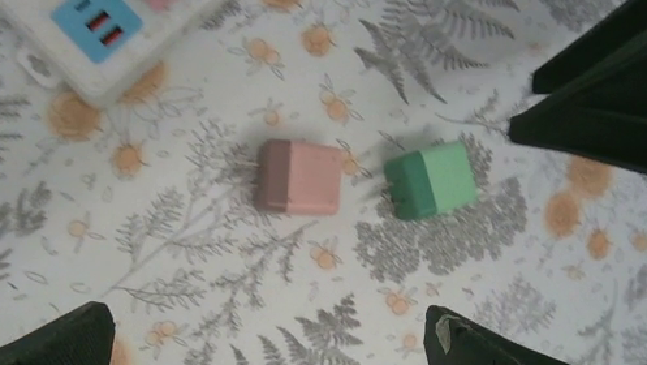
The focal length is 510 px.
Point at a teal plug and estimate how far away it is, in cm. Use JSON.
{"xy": [430, 179], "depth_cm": 30.8}
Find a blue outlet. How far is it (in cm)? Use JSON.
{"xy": [94, 16], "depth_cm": 26.0}
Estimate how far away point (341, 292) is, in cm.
32.6
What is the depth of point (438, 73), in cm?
33.8
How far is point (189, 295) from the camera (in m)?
0.304
